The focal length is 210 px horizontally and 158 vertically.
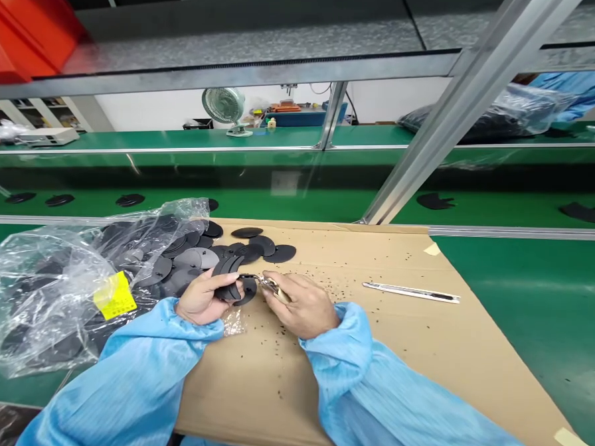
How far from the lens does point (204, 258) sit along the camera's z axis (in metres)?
0.379

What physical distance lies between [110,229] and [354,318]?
51.1cm

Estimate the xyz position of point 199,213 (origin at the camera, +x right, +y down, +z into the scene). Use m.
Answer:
(-0.250, -0.032, 0.487)

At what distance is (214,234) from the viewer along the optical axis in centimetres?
45.2

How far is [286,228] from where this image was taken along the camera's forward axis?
0.520 meters

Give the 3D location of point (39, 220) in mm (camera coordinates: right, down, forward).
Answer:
(-521, -5, 305)

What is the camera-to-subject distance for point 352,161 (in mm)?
1051

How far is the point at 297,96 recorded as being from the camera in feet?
6.538

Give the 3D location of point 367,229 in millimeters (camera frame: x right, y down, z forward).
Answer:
(149, 19, 533)

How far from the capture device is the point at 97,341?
242 mm

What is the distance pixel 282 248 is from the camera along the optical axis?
0.459 metres

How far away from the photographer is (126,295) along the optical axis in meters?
0.277

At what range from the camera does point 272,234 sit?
0.494m
